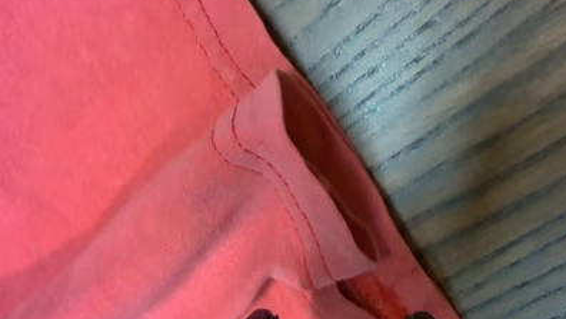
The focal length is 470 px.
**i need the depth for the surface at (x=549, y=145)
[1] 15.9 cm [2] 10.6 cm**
[2] 10.6 cm

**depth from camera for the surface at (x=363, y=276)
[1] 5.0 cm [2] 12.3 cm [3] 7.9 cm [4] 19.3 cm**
[2] 12.3 cm

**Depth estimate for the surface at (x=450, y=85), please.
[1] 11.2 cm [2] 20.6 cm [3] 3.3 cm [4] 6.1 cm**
[1] 11.2 cm

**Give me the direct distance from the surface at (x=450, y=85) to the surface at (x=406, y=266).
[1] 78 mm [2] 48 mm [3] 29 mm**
[2] 48 mm

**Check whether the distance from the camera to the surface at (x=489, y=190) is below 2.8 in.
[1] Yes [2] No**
[2] No

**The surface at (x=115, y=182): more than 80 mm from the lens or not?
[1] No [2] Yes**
[2] Yes

